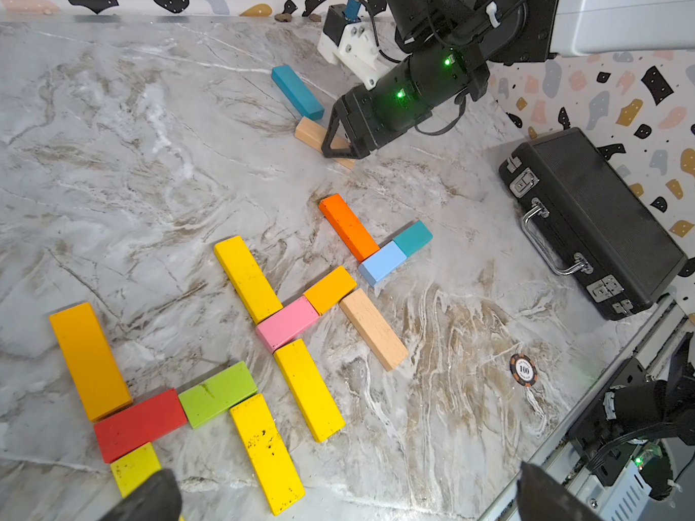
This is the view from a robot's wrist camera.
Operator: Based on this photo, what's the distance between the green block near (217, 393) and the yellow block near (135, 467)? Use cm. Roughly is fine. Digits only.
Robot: 7
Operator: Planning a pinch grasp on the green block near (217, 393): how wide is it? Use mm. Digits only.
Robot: 31
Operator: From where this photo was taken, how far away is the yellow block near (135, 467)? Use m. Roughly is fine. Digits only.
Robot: 0.26
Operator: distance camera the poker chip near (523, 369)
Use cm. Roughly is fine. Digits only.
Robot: 44
